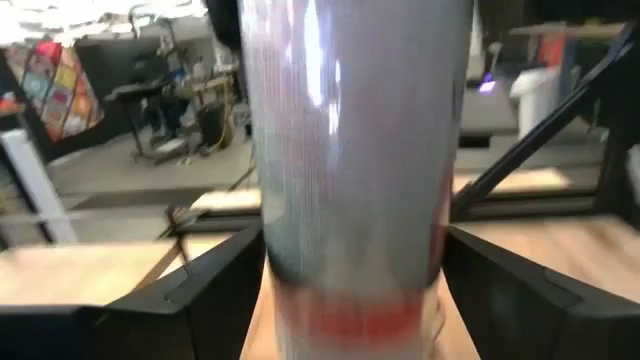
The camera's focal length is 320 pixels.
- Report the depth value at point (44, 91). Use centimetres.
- Looks like 437.7 cm.
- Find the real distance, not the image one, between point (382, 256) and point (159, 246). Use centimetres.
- Close to 27.7 cm.
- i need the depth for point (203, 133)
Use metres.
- 4.211 m from the camera.
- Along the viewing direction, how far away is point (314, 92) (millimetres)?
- 68 mm.
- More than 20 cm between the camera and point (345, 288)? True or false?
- false
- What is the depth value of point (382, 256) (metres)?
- About 0.079 m.
